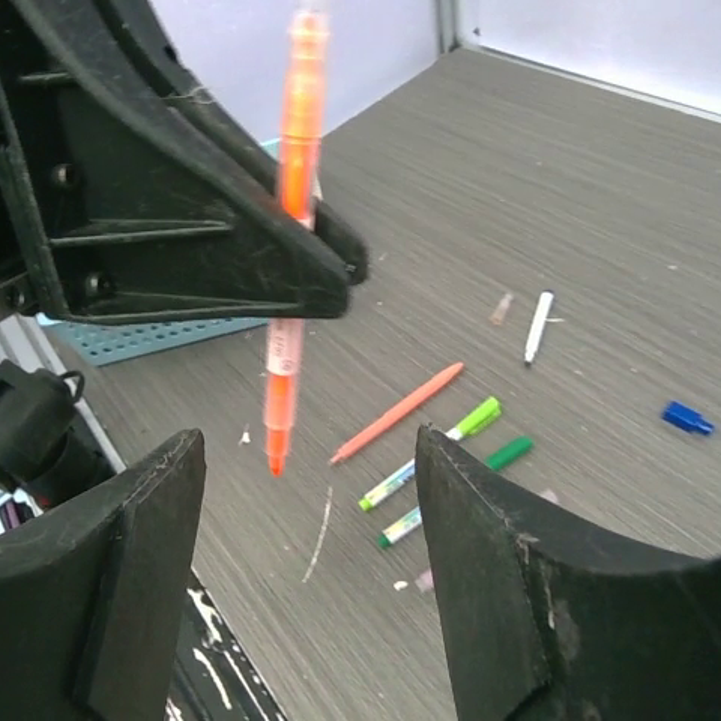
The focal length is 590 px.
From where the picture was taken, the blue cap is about 0.436 m away.
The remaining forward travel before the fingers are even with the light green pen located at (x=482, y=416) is 0.193 m.
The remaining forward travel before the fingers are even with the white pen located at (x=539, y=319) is 0.287 m.
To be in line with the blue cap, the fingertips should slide 0.273 m to the right.
